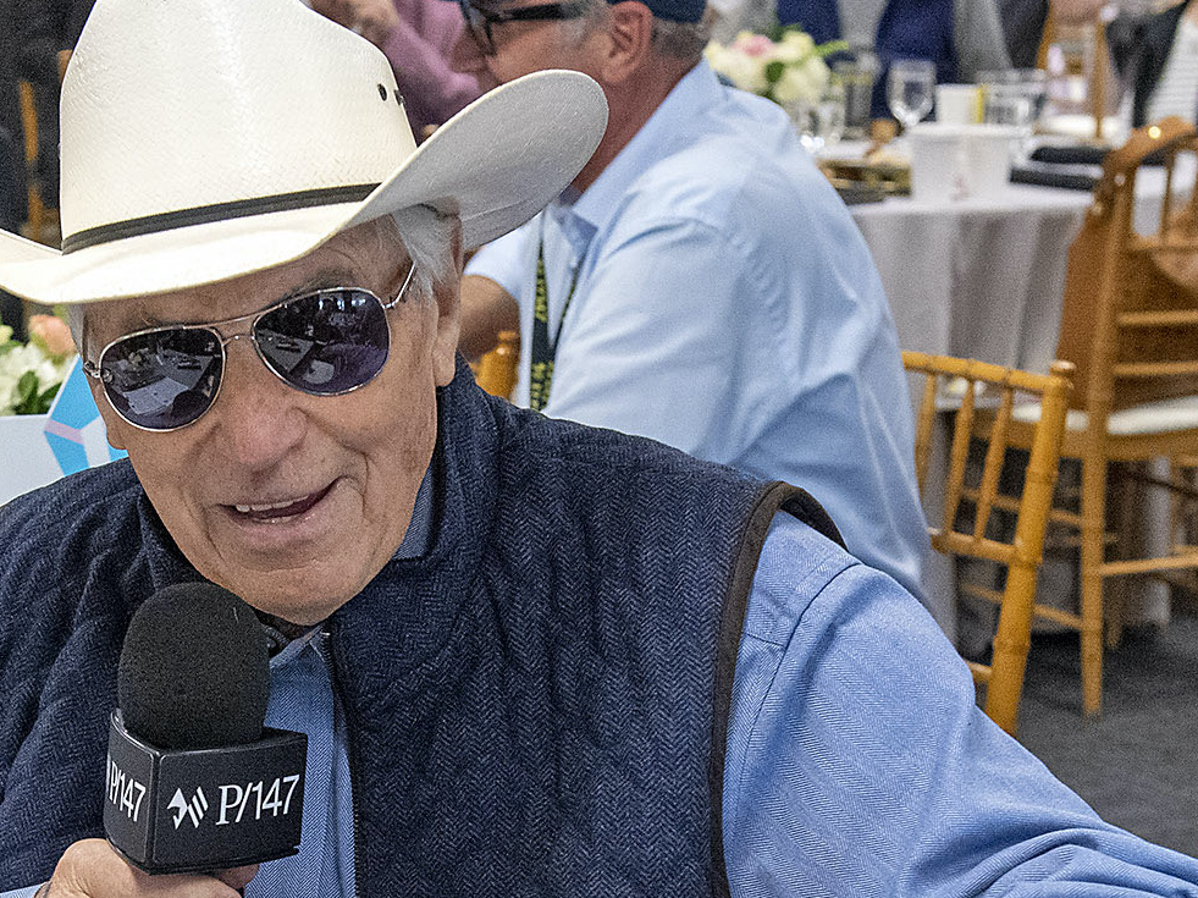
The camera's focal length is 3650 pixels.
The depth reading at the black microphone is 1.4 metres.
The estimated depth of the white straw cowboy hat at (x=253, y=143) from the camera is 1.6 metres.
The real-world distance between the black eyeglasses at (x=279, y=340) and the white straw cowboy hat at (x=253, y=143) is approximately 0.1 metres.
